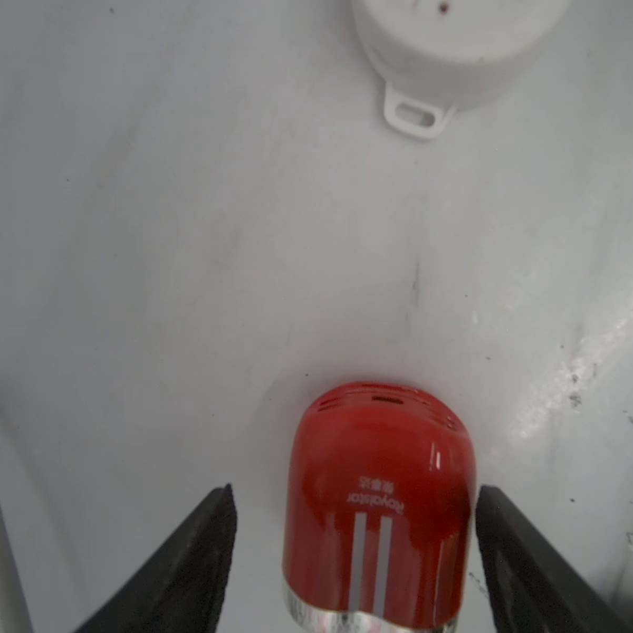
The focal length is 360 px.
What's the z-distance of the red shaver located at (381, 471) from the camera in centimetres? 8.9 cm
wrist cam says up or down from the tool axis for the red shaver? up
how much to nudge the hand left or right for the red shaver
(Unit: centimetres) right by 0.6 cm
